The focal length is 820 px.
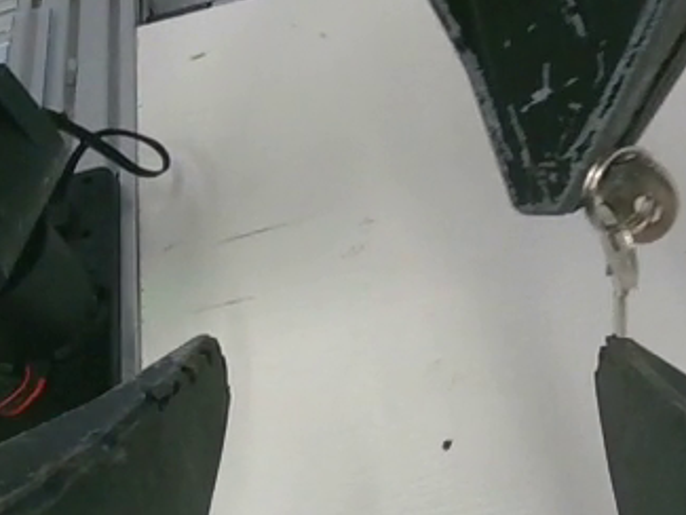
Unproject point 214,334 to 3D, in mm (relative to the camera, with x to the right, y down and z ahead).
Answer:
(-62, 38, 410)

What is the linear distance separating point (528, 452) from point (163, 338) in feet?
0.61

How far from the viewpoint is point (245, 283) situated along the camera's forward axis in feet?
1.39

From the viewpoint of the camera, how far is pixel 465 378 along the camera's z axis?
0.36 meters

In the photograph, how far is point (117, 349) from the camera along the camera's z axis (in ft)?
1.35

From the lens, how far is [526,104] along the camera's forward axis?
0.14m

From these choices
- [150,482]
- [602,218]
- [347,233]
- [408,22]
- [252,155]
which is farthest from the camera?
[408,22]

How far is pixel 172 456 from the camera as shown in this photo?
0.392 feet

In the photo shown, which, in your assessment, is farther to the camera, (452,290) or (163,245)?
(163,245)

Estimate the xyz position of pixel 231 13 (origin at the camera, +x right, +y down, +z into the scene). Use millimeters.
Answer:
(-74, -164, 561)

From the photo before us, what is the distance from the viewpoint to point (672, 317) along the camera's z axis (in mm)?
359

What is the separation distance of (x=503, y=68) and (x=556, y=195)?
0.02 meters

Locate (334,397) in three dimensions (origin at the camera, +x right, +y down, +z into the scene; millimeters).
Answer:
(-3, 64, 374)

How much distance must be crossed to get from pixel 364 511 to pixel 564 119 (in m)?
0.25

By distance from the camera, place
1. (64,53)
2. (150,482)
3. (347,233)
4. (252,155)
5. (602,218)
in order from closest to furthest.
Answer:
(150,482)
(602,218)
(347,233)
(252,155)
(64,53)

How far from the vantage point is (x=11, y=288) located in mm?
370

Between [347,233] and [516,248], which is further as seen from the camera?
[347,233]

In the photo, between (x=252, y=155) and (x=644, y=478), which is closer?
(x=644, y=478)

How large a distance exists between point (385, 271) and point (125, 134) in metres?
0.18

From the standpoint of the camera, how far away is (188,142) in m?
0.49

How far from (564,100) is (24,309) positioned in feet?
1.02

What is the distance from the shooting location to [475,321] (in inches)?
14.98

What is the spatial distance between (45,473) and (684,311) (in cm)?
32.8
